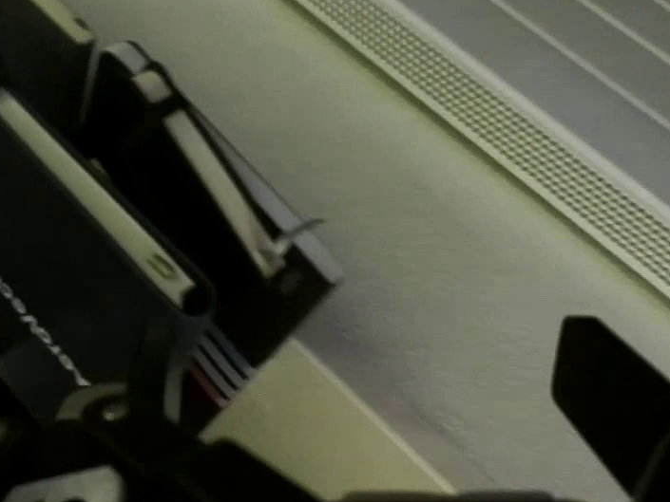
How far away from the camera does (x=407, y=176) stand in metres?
0.40

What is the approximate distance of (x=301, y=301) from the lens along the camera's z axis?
0.27 metres

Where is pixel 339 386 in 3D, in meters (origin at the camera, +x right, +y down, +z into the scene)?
(0.002, 0.058, 0.299)

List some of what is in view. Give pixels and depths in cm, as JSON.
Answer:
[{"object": "perforated grille", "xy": [578, 186], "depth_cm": 40.8}]

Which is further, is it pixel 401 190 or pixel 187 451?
pixel 401 190

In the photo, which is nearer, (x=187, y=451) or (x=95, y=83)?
(x=187, y=451)

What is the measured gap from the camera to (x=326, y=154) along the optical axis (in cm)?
39.7

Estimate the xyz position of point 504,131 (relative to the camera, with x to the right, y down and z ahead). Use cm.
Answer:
(9.4, -6.7, 41.3)

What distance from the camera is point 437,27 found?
428 mm

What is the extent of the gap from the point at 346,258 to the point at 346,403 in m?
0.08

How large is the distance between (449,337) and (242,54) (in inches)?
8.44

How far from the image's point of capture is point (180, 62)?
41.9cm

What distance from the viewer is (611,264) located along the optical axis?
1.348 ft

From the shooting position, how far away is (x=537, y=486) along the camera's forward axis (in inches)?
12.26

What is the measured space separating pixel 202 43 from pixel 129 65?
0.18 meters

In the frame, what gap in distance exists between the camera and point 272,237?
0.25m

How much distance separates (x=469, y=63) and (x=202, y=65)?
15.5cm

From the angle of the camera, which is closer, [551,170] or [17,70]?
[17,70]
